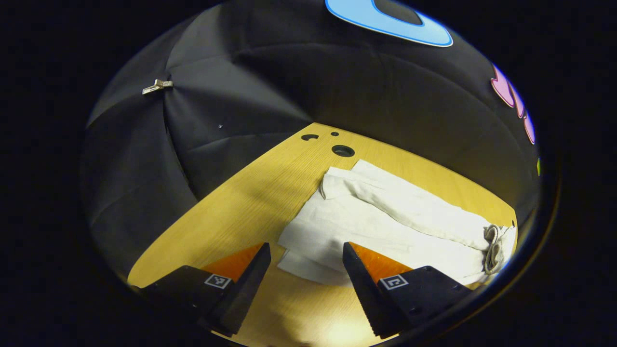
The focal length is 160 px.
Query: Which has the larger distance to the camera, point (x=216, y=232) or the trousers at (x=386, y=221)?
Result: The trousers at (x=386, y=221)
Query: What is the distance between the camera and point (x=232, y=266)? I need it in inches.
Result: 3.4 inches
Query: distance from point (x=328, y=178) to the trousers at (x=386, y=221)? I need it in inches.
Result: 4.9 inches
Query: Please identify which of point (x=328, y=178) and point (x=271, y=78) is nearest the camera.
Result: Point (x=328, y=178)
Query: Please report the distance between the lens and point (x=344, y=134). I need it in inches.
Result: 17.5 inches
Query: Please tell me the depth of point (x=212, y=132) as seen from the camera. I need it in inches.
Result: 18.0 inches
